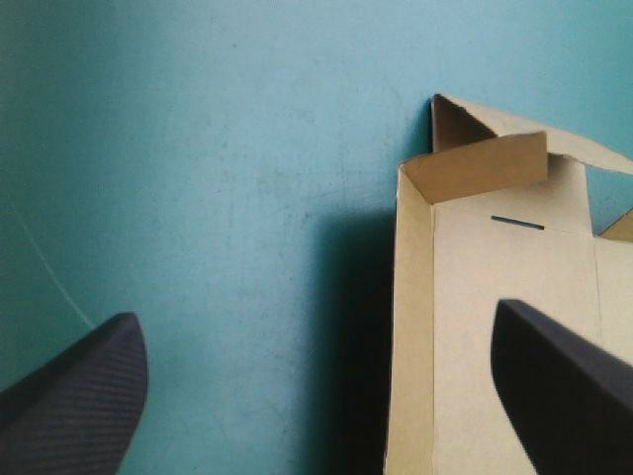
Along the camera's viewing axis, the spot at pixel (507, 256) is 0.42m out.
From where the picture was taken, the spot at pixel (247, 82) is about 0.37m away.
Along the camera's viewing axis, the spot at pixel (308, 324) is 0.34m out.
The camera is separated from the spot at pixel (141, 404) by 0.12m.
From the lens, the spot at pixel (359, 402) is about 0.34m away.
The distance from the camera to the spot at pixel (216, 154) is 0.35m.
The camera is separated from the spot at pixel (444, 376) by 0.37m.
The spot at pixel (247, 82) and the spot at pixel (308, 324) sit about 0.19m from each other.
